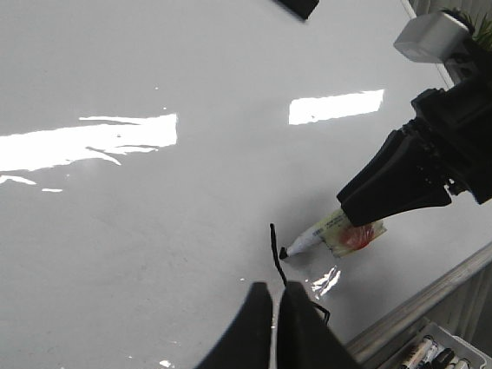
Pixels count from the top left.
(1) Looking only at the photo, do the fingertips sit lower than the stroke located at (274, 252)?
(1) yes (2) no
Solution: 1
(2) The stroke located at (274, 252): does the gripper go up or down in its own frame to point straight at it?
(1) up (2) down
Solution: 2
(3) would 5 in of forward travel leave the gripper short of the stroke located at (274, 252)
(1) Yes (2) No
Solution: 1
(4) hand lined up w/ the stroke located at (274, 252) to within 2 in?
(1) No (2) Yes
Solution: 1
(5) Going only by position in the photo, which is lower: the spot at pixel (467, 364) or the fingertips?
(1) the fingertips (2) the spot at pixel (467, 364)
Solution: 2
